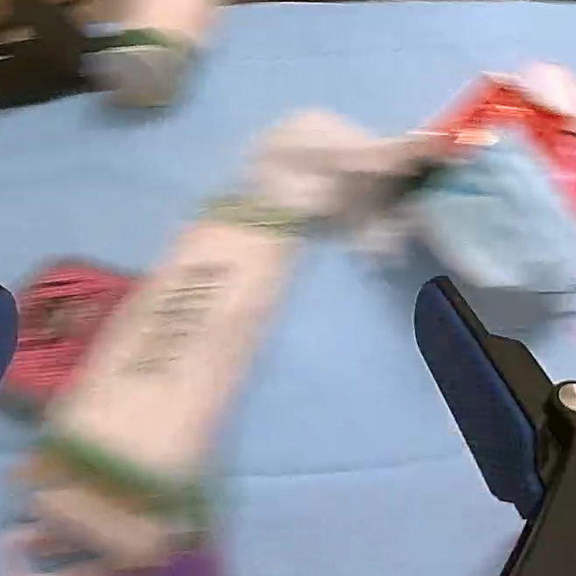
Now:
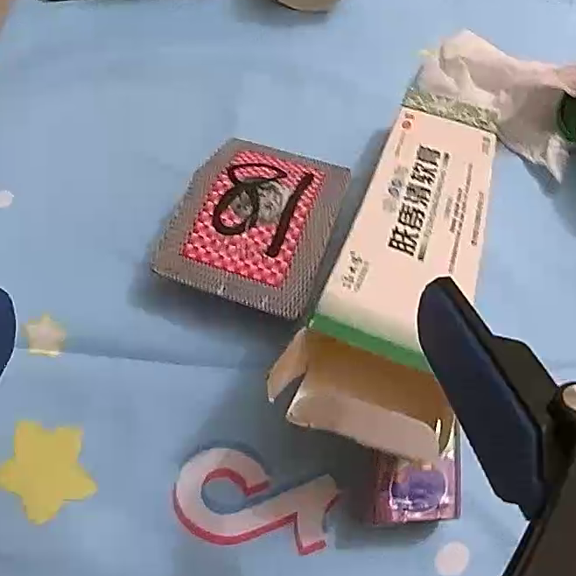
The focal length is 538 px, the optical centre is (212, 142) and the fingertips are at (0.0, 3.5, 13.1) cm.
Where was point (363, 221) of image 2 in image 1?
[116, 348]
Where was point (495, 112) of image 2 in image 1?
[301, 207]
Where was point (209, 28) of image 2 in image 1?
[61, 137]
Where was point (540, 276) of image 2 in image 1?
[345, 373]
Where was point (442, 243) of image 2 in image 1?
[194, 365]
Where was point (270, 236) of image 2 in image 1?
[69, 349]
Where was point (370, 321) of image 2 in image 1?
[96, 441]
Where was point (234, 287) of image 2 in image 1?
[31, 394]
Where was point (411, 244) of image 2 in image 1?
[164, 368]
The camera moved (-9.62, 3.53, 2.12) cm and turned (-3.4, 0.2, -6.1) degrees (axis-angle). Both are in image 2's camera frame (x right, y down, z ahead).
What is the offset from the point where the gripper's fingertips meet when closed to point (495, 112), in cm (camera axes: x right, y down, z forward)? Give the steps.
In image 1: (301, 207)
Lens distortion: too large to triangulate
Depth: about 23.3 cm
Right of the camera: about 13.6 cm
Down from the camera: about -1.4 cm
Offset = (right, down, depth) - fingertips = (13.6, -1.4, 23.3) - (0.0, 3.5, 13.1) = (13.6, -4.9, 10.2) cm
Between the fingers? no
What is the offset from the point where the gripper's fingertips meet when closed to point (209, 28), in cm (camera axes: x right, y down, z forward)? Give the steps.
In image 1: (61, 137)
Lens distortion: small
Corrected for the turn = (61, 137) rotated by (3.4, -0.2, 6.1) degrees = (62, 89)
Parallax in x = 62 - 209 = -147 px
Pixels from centre = 62 - 212 = -150 px
Depth = (focal length * move right - pixels from centre * move ahead) / parallax = (538 * (-9.62) - (-150) * 2.12) / (-147) = (-5175.56 - (-318)) / (-147) = -4857.56 / (-147) = 33.0 cm
Right of the camera = (x - centre x) * depth / focal length = (209 - 212) * 33.0 / 538 = -0.2 cm
Down from the camera = (y - centre y) * depth / focal length = (28 - 142) * 33.0 / 538 = -7.0 cm
Offset = (right, down, depth) - fingertips = (-0.2, -7.0, 33.0) - (0.0, 3.5, 13.1) = (-0.2, -10.5, 19.9) cm
Between the fingers? no
